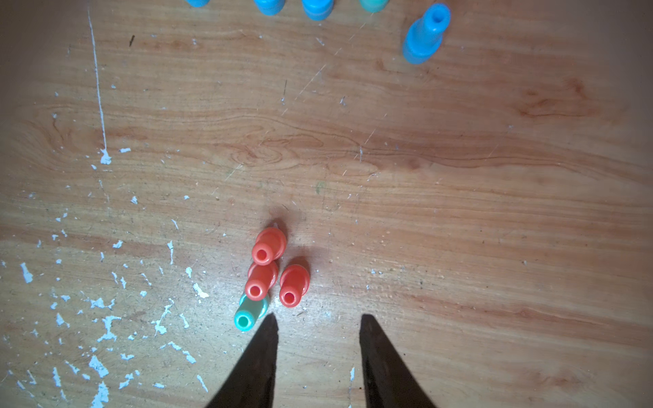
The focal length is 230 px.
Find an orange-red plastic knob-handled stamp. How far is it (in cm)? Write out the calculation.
Pixel: (296, 278)
Edge pixels: (293, 307), (295, 264)
Size in the image = √((295 − 293)² + (307 − 264)²) = 43 px
Physical size ≈ 3.4 cm
Depth = focal length × physical size / size in the image = 230 × 3.4 / 43 = 18.2 cm
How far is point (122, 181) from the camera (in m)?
0.213
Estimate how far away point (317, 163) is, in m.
0.203
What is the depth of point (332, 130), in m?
0.199
